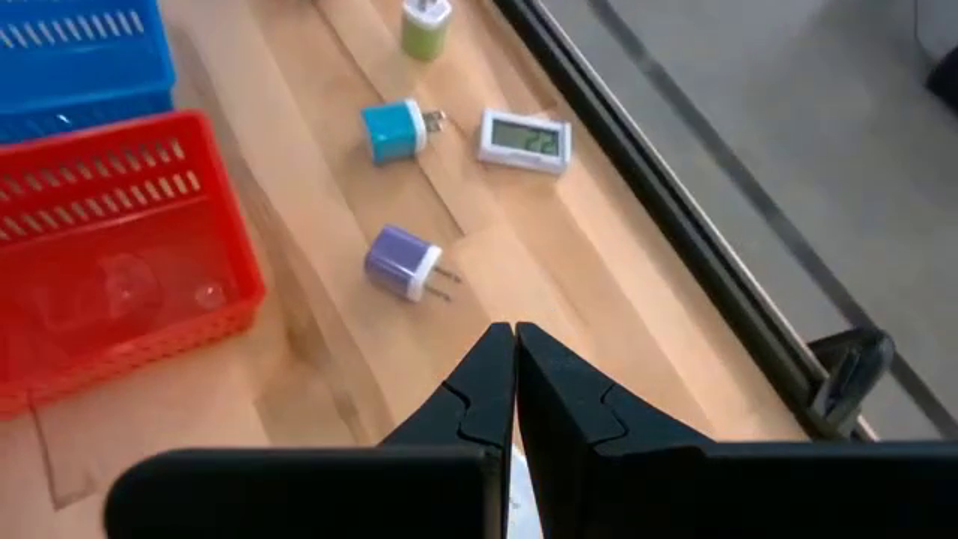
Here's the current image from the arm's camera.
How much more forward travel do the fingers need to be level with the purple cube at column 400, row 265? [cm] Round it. Estimated 15 cm.
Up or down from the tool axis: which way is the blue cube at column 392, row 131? Move the gripper up.
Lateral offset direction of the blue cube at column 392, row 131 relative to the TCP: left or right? Left, no doubt.
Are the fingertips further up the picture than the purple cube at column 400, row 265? No.
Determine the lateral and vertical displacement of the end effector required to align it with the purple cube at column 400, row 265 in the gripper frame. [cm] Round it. Shift 5 cm left and 4 cm down.
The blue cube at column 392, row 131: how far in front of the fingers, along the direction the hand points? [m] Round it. Roughly 0.21 m.
